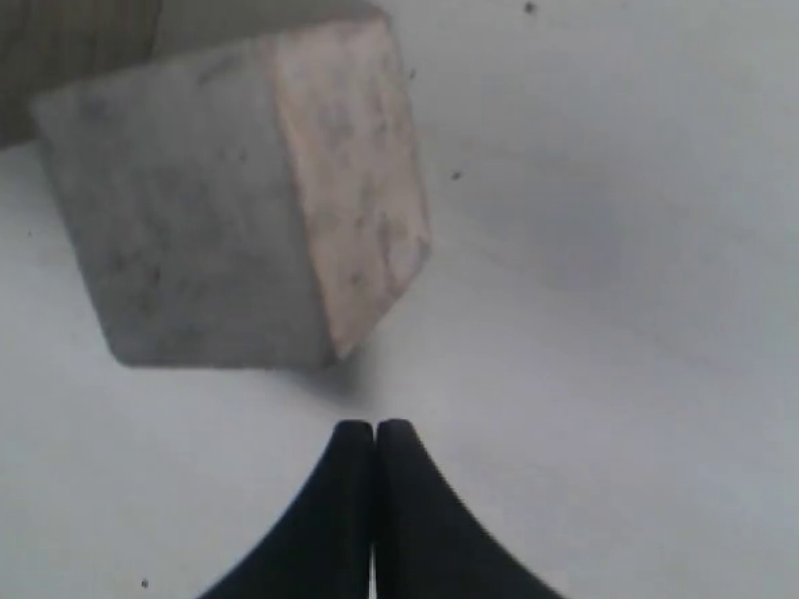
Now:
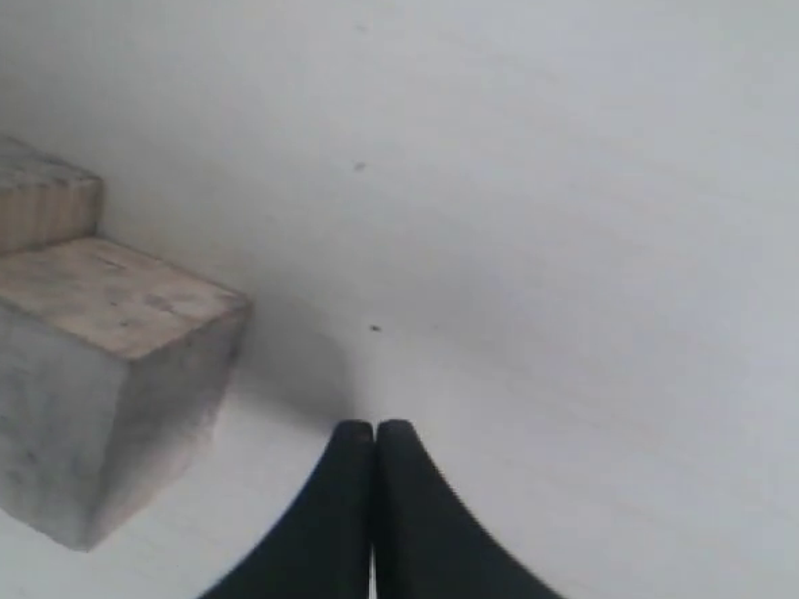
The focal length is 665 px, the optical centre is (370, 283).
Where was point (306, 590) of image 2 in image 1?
on the gripper
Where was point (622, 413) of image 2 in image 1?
out of view
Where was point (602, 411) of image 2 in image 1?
out of view
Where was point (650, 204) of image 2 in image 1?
out of view
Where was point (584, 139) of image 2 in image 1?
out of view
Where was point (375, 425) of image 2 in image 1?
on the gripper
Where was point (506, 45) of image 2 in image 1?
out of view
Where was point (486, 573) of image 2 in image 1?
on the gripper
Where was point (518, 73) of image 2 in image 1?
out of view
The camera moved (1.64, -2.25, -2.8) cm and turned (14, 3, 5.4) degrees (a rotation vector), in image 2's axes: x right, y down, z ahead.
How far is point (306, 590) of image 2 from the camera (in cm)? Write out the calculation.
Match in image 1: it moves with the camera, so can't triangulate
Depth by eye: about 6.8 cm
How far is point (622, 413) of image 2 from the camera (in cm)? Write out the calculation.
Match in image 1: out of view, so can't triangulate
Depth by eye: about 12.0 cm
